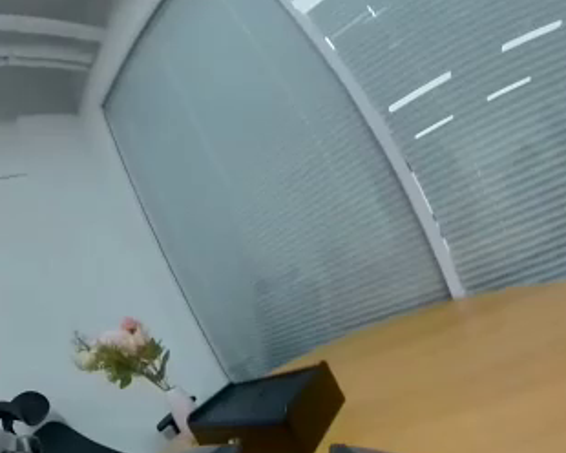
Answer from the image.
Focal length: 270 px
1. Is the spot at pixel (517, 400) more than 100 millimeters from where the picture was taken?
Yes.
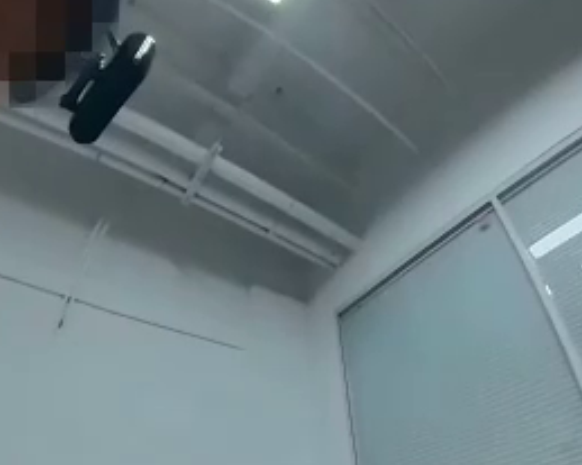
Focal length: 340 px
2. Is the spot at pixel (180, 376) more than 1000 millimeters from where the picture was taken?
Yes.
